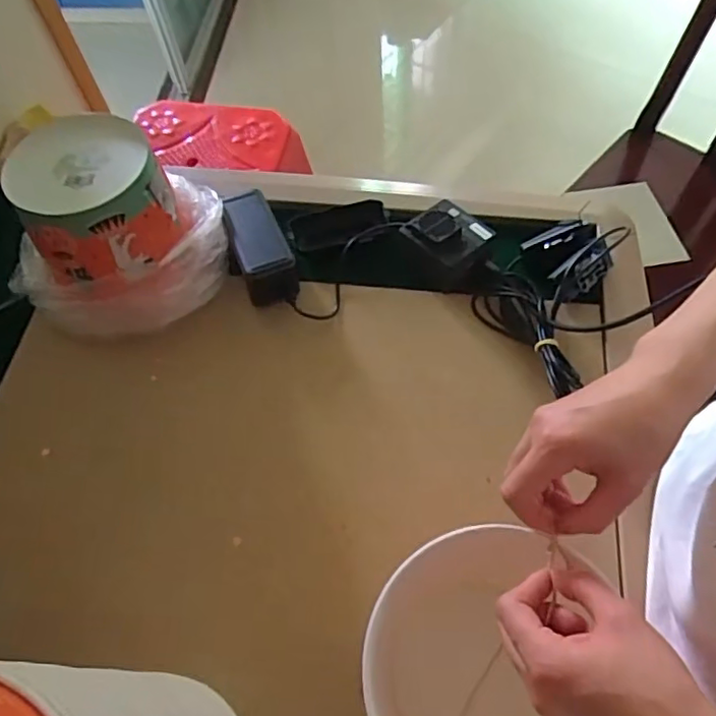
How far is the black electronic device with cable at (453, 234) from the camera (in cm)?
61.5
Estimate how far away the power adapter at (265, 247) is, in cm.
63.2
